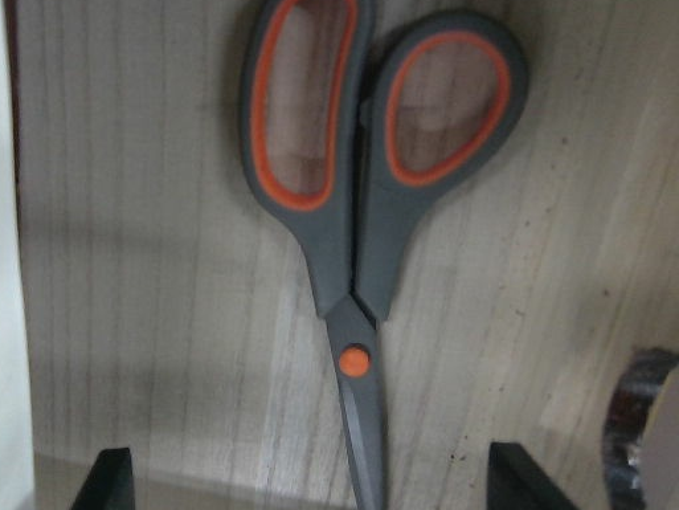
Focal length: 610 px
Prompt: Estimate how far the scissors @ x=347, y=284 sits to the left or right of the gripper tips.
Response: 0.017 m right

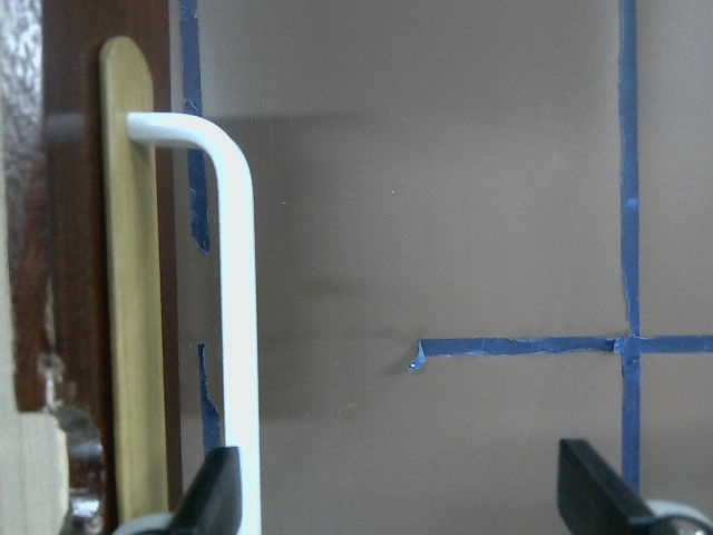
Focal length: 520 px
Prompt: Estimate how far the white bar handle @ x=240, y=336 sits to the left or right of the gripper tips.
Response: 0.049 m left

